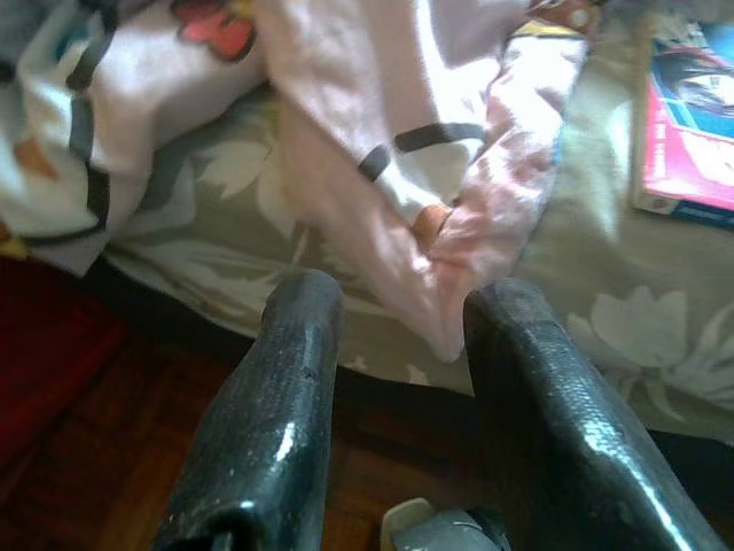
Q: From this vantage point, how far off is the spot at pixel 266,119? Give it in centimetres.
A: ~26.1 centimetres
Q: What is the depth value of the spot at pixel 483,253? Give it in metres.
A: ~0.232 metres
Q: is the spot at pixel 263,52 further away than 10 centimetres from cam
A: yes
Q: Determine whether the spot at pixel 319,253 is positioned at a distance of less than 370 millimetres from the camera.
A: yes
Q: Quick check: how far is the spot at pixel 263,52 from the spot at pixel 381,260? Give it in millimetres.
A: ~120 millimetres
